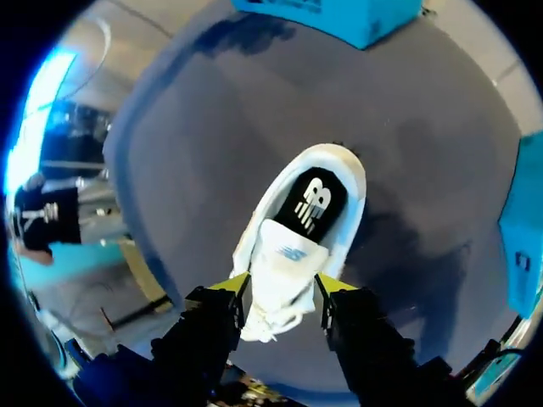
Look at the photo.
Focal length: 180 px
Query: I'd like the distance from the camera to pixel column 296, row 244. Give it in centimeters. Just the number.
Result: 14.7
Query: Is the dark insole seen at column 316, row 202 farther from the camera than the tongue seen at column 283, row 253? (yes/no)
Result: Yes.
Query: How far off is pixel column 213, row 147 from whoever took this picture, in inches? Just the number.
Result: 10.4
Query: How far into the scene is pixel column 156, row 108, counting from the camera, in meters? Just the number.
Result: 0.300
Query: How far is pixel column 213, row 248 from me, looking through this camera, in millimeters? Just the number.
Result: 277
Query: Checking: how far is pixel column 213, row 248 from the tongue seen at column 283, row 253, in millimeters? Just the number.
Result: 175
